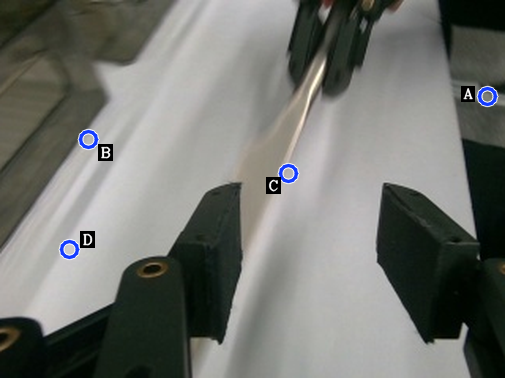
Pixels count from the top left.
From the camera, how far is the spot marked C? 9 in.
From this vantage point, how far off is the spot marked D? 8 in.
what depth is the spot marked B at 10 in.
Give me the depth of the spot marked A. 46 in.
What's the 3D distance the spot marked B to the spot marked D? 3 in.
